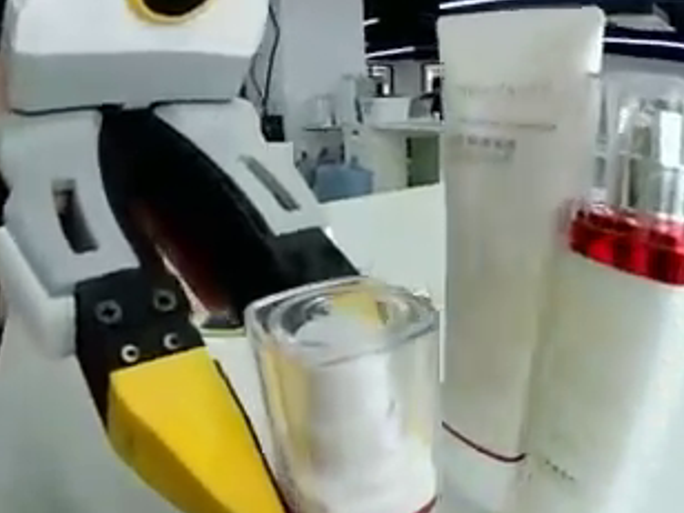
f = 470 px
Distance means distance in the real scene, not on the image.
Prompt: Measure the straight-line distance from the spot at pixel (598,45) to the spot at pixel (129,269).
Response: 0.132 m

Prompt: Looking at this photo, is the spot at pixel (418,172) or the spot at pixel (129,269) farther from where the picture was taken?
Response: The spot at pixel (418,172)

Prompt: Depth to the spot at pixel (594,414), please.
Response: 0.106 m

